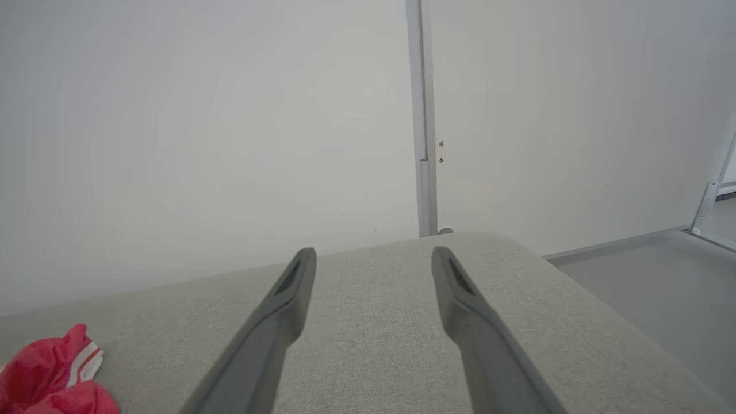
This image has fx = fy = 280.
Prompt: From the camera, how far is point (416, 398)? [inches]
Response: Approximately 9.4 inches.

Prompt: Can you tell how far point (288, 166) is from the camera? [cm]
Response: Somewhere near 57.2 centimeters.

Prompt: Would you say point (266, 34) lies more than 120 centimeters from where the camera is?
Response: no

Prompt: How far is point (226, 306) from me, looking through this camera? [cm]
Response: The depth is 37.1 centimeters.

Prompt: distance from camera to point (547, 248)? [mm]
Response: About 821 millimeters.

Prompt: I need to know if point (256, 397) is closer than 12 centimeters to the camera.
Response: yes

